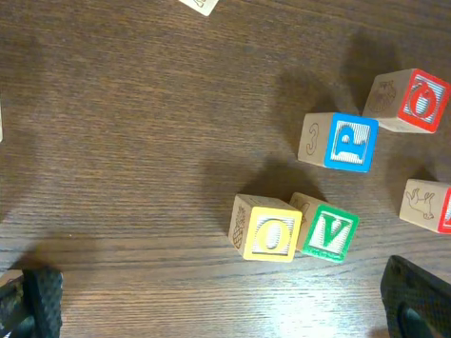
In a 180-degree rotated copy of this photo, is the gripper to the right of the small cube at (441, 206)? -> yes
Judging by the camera image, is 'the gripper is not to the right of the small cube at (441, 206)' true or false? -> true
